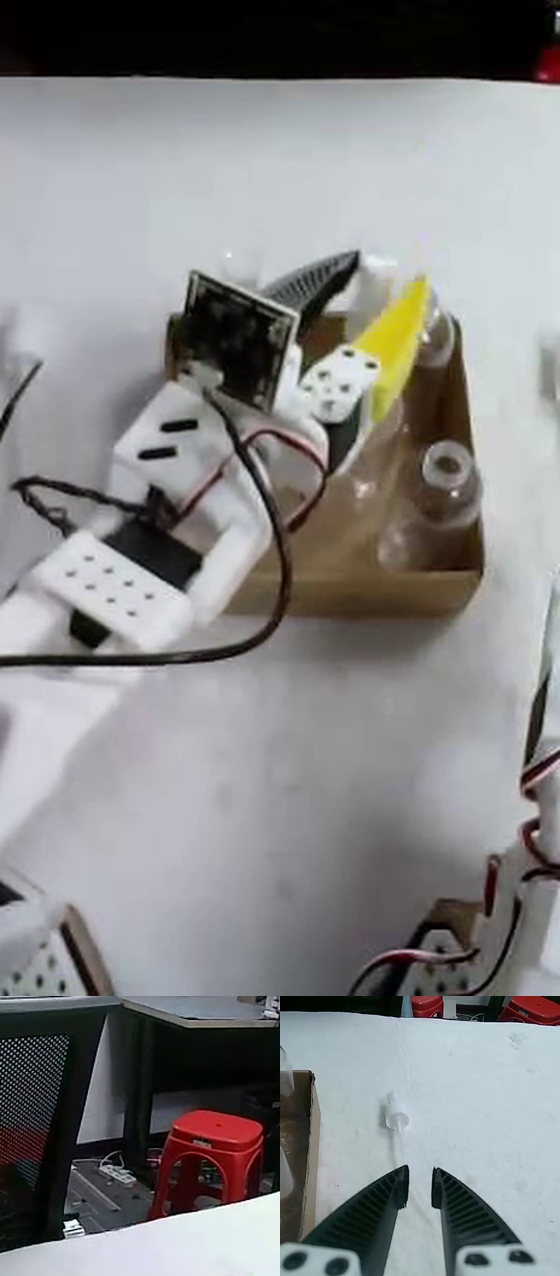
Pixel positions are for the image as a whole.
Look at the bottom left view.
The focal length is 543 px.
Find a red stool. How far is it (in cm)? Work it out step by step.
Pixel: (208, 1157)
Edge pixels: (159, 1161), (260, 1181)
Apparent size = √((260 − 159)² + (1181 − 1161)²) = 103 px
Actual size ≈ 37.6 cm
Distance from the camera = focal length × actual size ÷ apparent size = 543 × 37.6 ÷ 103 = 198.2 cm
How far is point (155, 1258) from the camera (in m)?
0.466
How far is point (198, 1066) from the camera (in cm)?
235.9
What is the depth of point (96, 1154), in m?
2.503
